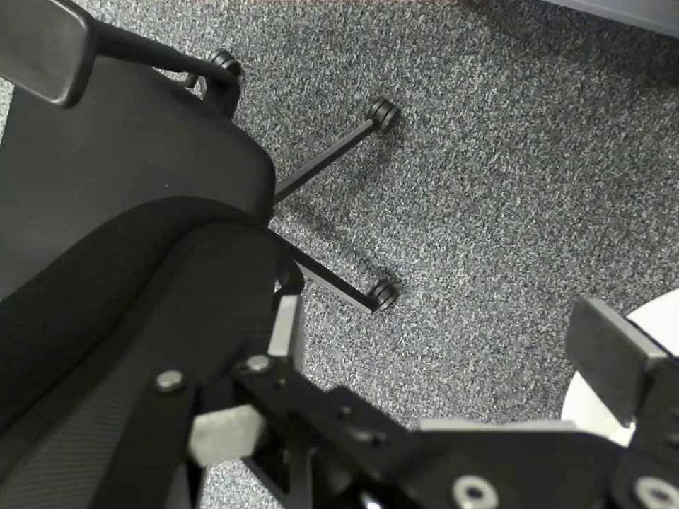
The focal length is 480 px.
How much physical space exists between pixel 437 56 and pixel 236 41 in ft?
1.459

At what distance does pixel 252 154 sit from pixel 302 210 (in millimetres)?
467

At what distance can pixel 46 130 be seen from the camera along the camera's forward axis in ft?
2.342

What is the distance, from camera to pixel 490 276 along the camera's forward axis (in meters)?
1.023

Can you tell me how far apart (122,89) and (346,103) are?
1.666ft

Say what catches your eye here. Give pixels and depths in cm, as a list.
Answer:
- black chair (126, 163): 66.5 cm

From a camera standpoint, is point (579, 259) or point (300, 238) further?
point (300, 238)

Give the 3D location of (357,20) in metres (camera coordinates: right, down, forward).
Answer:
(0.037, -0.481, 0.991)

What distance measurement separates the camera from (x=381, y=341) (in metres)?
1.127

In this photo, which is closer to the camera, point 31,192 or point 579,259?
point 31,192

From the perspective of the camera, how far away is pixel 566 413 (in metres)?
1.029

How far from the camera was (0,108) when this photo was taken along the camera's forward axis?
130.4 cm

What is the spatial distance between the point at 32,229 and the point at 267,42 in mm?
614

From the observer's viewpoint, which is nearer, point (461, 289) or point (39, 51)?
point (39, 51)

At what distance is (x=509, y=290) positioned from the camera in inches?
40.10

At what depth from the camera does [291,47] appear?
104.3 centimetres

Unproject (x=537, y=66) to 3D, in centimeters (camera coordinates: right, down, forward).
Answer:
(37.5, -35.7, 91.6)

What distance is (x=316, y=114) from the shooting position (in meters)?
1.057
